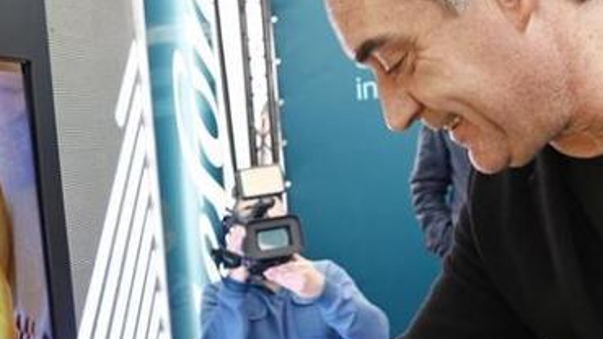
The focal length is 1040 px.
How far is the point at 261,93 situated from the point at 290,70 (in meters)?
0.37

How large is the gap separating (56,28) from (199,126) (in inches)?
45.8

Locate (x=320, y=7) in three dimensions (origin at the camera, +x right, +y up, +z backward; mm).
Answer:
(81, 762, -5019)

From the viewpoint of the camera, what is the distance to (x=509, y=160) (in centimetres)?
107

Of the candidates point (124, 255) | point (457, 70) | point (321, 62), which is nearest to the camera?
point (457, 70)

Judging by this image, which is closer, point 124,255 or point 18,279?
point 18,279

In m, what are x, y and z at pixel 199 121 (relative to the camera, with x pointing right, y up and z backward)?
(-0.31, 0.15, -3.17)

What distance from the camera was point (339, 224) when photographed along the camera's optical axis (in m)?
5.12

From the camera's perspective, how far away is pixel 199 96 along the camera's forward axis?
322cm

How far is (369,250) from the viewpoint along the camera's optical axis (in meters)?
5.11

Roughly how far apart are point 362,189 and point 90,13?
2995 millimetres

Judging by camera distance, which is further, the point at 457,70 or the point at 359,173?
the point at 359,173

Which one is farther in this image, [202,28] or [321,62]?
[321,62]

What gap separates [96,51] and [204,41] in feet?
3.75

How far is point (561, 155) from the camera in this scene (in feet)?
3.73

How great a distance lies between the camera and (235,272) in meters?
2.53

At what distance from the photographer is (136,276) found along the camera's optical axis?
2.44 m

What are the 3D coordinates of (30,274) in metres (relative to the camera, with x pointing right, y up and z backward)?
(-0.33, -0.13, -1.23)

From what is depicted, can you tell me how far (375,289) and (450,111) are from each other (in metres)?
4.13

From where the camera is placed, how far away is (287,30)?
5.05 m

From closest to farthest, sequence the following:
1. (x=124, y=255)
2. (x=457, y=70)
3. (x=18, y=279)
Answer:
(x=457, y=70) < (x=18, y=279) < (x=124, y=255)

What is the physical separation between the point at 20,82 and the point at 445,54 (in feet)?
1.77

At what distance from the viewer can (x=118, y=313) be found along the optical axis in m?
2.27
